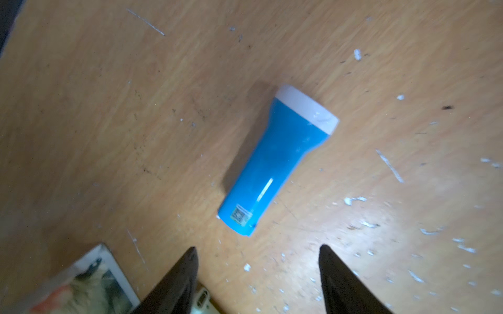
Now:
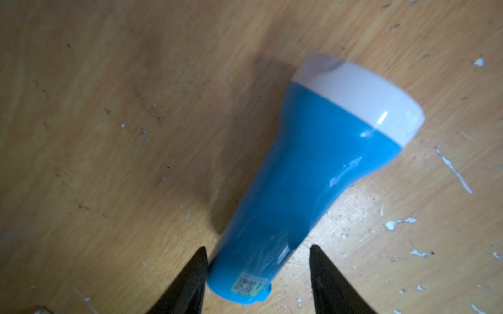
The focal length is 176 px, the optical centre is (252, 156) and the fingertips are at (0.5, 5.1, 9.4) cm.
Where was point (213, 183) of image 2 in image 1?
[231, 161]
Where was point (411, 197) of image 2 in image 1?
[361, 182]
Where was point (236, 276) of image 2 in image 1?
[234, 207]
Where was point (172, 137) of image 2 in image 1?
[210, 129]
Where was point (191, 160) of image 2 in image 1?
[219, 144]
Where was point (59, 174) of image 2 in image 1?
[136, 147]
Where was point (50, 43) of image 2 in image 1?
[149, 69]
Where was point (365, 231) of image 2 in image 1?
[330, 205]
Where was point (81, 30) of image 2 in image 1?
[167, 63]
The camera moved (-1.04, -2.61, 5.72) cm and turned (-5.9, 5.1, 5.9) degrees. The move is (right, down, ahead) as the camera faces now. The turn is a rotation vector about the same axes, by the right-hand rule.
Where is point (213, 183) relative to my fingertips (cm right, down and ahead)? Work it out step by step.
In image 1: (231, 161)
Lens distortion: small
Without the rotation = (231, 161) rotated by (5.9, -5.1, -5.9) degrees = (215, 146)
Shift in y = 146 - 183 = -37 px
Pixels from centre = 146 - 156 = -10 px
Depth = (focal length × move down - pixels from centre × move ahead) / shift = (176 × (-2.61) - (-10) × 5.72) / (-37) = (-459.36 - (-57.2)) / (-37) = -402.16 / (-37) = 10.9 cm
Right of the camera = (x - centre x) × depth / focal length = (213 - 252) × 10.9 / 176 = -2.4 cm
Down from the camera = (y - centre y) × depth / focal length = (183 - 156) × 10.9 / 176 = 1.7 cm
Offset = (right, down, depth) - fingertips = (-2.4, 1.7, 10.9) - (0.5, 5.1, 9.4) = (-2.9, -3.4, 1.5) cm
Would closing now pinch that exact spot? no
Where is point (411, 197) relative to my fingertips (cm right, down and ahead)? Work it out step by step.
In image 1: (361, 182)
Lens distortion: small
Without the rotation = (361, 182) rotated by (5.9, -5.1, -5.9) degrees = (341, 153)
Shift in x = 341 - 411 = -70 px
Pixels from centre = 341 - 252 = 89 px
Depth = (focal length × move right - pixels from centre × move ahead) / shift = (176 × (-1.04) - 89 × 5.72) / (-70) = (-183.04 - 509.08) / (-70) = -692.12 / (-70) = 9.9 cm
Right of the camera = (x - centre x) × depth / focal length = (411 - 252) × 9.9 / 176 = 8.9 cm
Down from the camera = (y - centre y) × depth / focal length = (197 - 156) × 9.9 / 176 = 2.3 cm
Offset = (right, down, depth) - fingertips = (8.9, 2.3, 9.9) - (0.5, 5.1, 9.4) = (8.4, -2.8, 0.5) cm
Would closing now pinch that exact spot? no
